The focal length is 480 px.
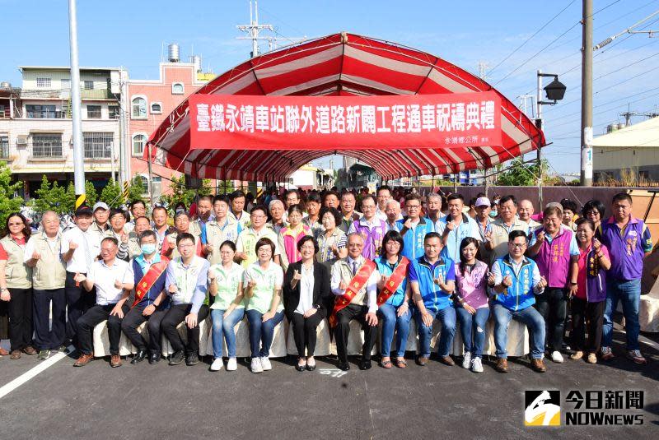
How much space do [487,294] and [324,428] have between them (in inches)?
89.5

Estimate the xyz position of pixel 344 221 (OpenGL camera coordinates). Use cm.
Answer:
(19, -2, -606)

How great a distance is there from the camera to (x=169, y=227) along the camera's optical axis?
6.11m

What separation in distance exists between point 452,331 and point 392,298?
0.67m

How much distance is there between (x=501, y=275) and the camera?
189 inches

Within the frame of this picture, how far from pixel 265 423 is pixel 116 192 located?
19.1m

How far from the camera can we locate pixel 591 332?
4.94 metres

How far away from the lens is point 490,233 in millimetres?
5516

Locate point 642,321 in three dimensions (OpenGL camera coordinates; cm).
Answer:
(378, -122, -581)

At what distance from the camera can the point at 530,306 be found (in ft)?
15.9

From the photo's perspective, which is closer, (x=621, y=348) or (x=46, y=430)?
(x=46, y=430)

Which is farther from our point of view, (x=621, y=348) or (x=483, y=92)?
(x=483, y=92)

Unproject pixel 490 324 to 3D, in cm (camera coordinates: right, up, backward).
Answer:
(166, -108, -498)

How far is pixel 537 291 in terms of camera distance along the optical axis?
15.5ft

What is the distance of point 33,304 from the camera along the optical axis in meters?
5.23

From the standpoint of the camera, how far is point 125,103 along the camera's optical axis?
31.6m

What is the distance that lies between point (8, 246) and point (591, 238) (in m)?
6.09

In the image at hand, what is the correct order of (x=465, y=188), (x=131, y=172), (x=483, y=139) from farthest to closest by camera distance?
(x=131, y=172) → (x=465, y=188) → (x=483, y=139)

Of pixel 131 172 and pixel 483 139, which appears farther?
pixel 131 172

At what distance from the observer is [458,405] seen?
398 cm

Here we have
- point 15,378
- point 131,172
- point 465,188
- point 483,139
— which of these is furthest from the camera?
point 131,172

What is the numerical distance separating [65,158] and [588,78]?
33.2m

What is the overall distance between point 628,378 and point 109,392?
4.73m
